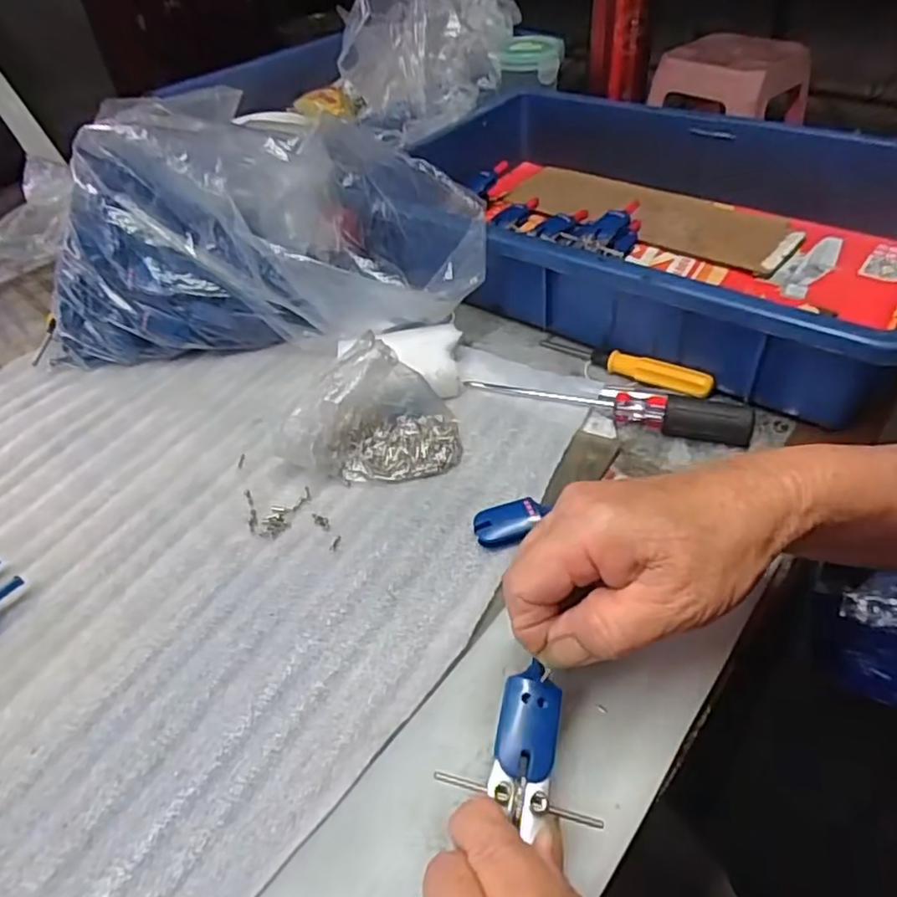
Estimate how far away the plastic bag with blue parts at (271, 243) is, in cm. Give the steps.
Edges: (55, 267), (485, 221)
Physical size ~ 30.9 cm
Size in pixels = sqrt((485 - 55)**2 + (267 - 221)**2) = 432 px
Focal length ~ 640 px
Distance from the camera = focal length * physical size / size in pixels = 640 * 30.9 / 432 = 45.8 cm
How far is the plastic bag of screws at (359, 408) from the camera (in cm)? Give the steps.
Edges: (337, 360), (454, 467)
Physical size ~ 9.3 cm
Size in pixels = sqrt((454 - 337)**2 + (467 - 360)**2) = 159 px
Distance from the camera = focal length * physical size / size in pixels = 640 * 9.3 / 159 = 37.4 cm
